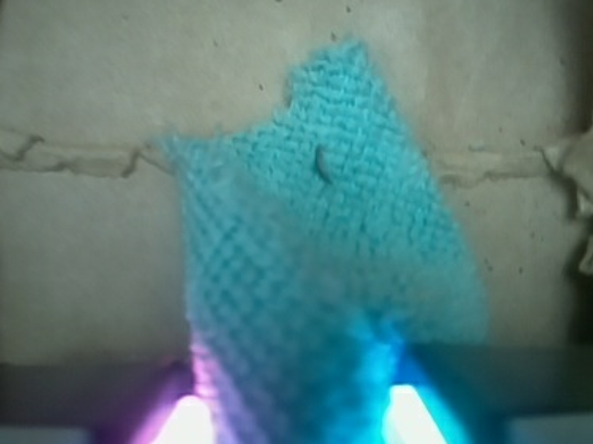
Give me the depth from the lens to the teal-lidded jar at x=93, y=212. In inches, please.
No teal-lidded jar visible.
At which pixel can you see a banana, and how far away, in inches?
Not visible.
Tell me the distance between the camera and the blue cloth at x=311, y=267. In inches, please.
3.2 in.
